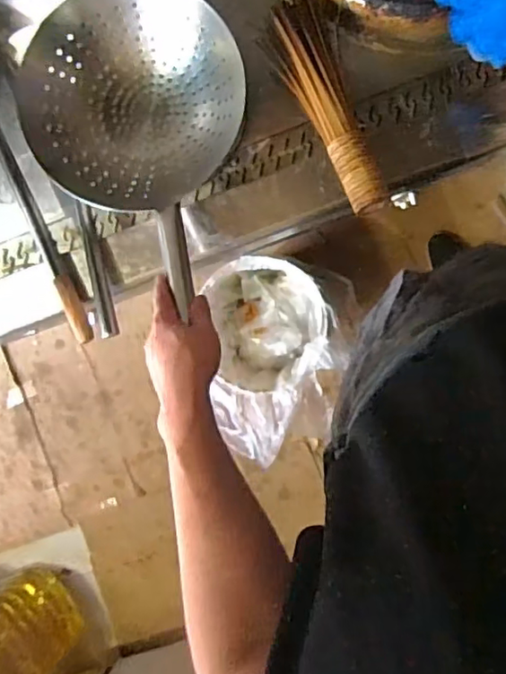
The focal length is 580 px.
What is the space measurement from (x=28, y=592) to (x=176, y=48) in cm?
158.3

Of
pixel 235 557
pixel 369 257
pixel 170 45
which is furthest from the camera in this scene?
pixel 369 257

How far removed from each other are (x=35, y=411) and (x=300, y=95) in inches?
57.87

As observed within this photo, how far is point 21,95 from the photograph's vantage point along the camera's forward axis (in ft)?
2.587

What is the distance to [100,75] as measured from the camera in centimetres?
81.4

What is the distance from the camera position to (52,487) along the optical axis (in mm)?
1889

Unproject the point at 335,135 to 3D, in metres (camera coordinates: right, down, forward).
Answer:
(0.106, -0.259, 0.709)

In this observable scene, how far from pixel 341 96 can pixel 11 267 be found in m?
0.581

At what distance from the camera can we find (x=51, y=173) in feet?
2.615

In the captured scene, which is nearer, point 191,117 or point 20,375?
point 191,117

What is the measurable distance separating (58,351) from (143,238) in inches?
41.74

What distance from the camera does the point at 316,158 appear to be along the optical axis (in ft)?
2.627

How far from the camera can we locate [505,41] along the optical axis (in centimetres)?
56.3

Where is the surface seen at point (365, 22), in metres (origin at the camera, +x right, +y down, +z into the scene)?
(0.149, -0.419, 0.719)

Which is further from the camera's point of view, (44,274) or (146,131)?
(44,274)

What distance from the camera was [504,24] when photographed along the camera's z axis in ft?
1.795

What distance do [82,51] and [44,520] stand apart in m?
1.508

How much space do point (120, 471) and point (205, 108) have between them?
1.333 meters

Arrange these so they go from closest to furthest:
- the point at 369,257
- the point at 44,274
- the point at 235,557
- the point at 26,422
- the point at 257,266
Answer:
the point at 235,557
the point at 44,274
the point at 257,266
the point at 369,257
the point at 26,422

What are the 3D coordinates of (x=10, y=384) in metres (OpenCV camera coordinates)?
(-0.737, 0.132, 1.900)

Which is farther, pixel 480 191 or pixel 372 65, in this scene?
pixel 480 191

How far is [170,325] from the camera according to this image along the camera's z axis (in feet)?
2.159

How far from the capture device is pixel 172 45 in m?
0.774
